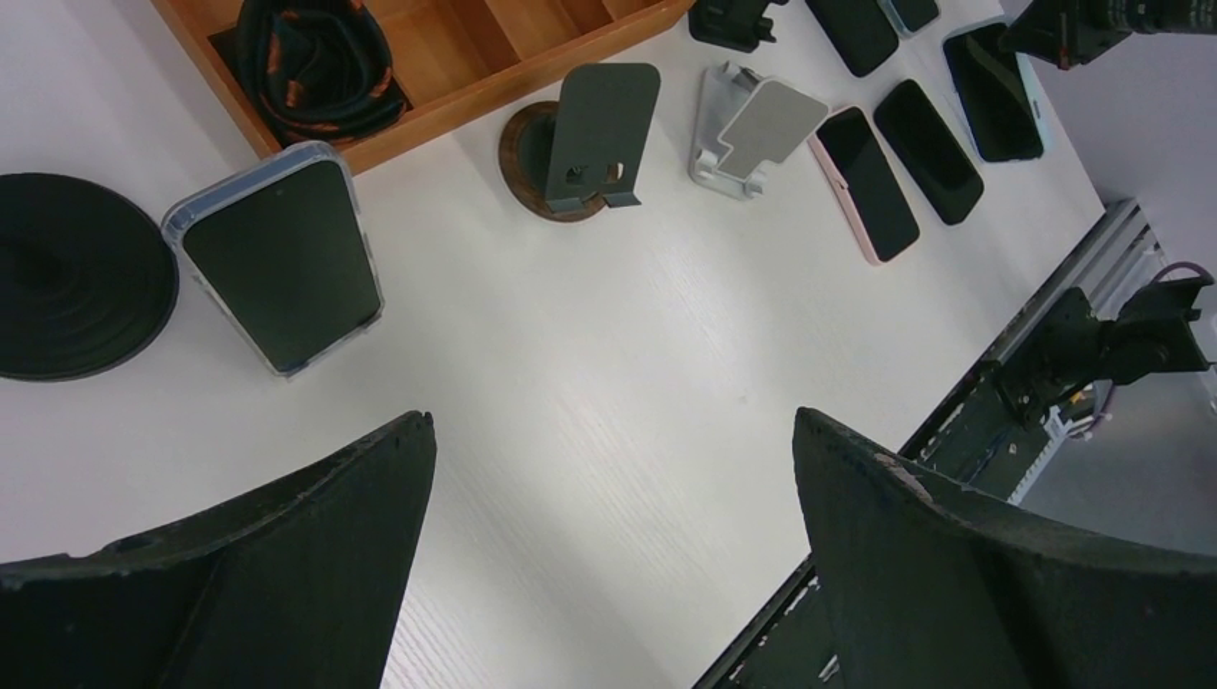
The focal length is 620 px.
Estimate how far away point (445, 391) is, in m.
0.416
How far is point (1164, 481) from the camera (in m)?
0.758
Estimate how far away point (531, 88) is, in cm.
45.6
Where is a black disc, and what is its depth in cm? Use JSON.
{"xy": [86, 257], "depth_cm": 33.1}
